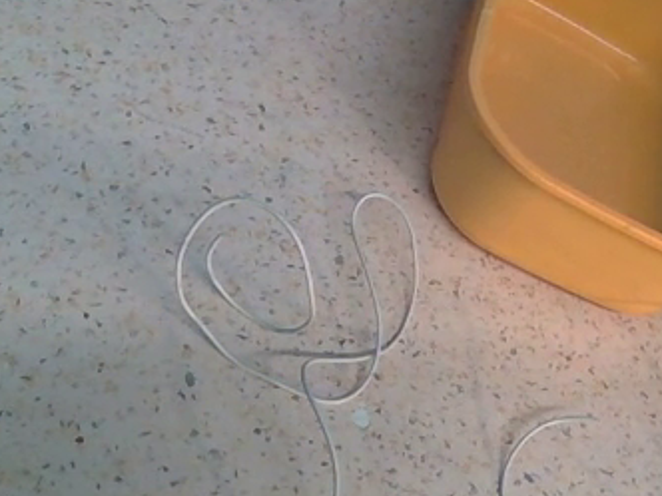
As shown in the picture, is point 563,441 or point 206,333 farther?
point 563,441

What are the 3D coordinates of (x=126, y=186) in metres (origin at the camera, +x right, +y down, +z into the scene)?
(-0.078, -0.023, 0.314)

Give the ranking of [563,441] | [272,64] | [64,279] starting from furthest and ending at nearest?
[272,64] → [563,441] → [64,279]

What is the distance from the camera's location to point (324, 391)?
0.948ft

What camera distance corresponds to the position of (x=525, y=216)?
0.322m

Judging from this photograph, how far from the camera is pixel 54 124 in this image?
320 mm

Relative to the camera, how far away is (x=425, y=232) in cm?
35.4

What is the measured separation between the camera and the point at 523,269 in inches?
13.99

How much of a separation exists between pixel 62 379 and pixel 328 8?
0.250m

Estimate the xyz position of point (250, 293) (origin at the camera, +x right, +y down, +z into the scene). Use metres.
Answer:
(-0.030, 0.018, 0.304)

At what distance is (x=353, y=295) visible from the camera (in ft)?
1.049

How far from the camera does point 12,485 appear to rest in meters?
0.237

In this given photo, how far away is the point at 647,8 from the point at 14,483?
0.436 metres

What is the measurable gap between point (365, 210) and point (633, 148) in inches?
7.65

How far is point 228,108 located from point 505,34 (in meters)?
0.194

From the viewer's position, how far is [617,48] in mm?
494

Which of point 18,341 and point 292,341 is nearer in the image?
point 18,341

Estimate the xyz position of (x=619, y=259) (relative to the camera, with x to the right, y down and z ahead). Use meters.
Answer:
(0.124, 0.005, 0.322)

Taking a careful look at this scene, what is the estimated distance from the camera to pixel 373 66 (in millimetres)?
409

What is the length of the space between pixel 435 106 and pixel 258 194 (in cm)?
12.5

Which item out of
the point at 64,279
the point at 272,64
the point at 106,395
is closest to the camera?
the point at 106,395

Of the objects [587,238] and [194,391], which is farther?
[587,238]

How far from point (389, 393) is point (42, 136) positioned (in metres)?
0.165
